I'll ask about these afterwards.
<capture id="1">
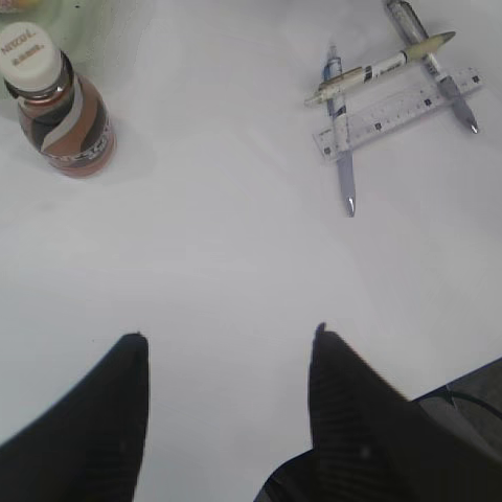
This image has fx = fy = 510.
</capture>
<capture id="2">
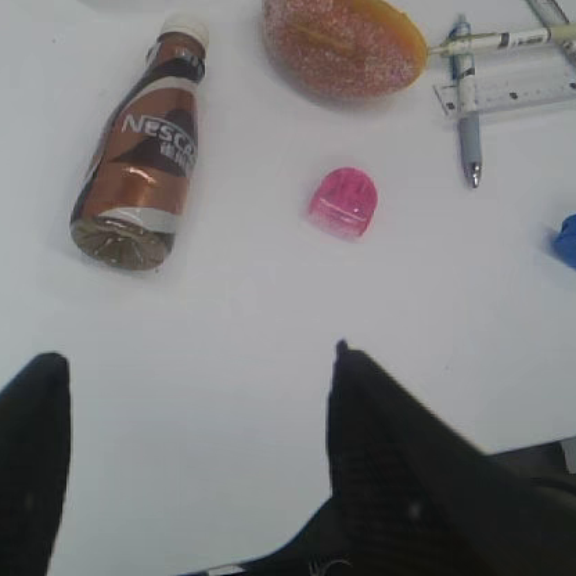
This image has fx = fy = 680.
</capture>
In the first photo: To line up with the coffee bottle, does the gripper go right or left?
left
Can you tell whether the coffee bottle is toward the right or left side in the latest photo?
left
